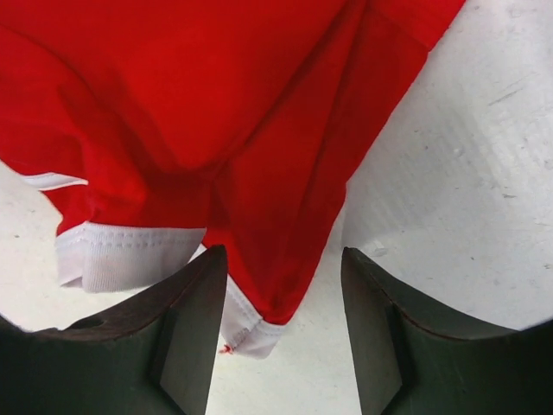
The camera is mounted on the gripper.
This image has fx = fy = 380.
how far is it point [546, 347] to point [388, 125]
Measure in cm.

9.9 centimetres

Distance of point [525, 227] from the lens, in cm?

13.3 centimetres

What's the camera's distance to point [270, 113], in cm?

12.1 centimetres

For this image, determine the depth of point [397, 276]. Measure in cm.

15.6 centimetres

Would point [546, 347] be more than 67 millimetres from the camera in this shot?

no

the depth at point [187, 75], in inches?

4.4 inches

